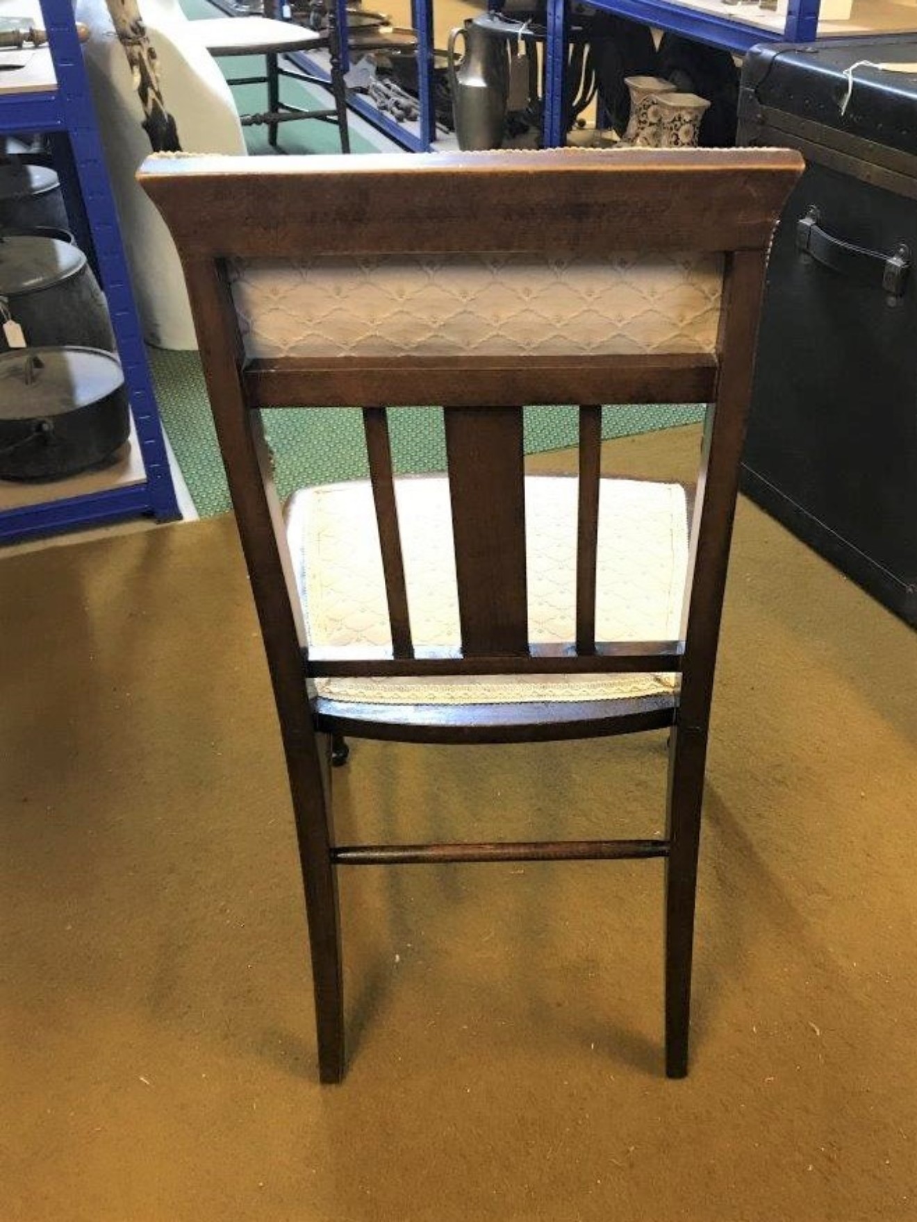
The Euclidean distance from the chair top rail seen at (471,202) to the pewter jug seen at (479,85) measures 3.06m.
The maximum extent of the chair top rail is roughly 0.46m.
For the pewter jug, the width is 0.15m.
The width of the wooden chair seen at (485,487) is 0.40m.
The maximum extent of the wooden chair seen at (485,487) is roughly 0.75m.
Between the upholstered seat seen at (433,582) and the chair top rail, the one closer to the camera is the chair top rail.
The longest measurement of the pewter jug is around 0.33m.
